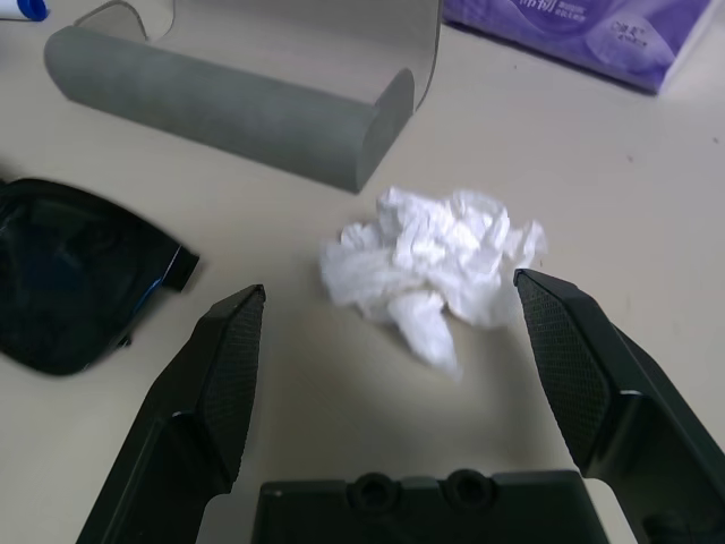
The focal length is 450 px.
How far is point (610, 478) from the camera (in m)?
0.083
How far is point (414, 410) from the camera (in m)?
0.124
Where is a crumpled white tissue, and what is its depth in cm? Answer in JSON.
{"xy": [436, 269], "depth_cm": 13.4}
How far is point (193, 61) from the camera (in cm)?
18.3
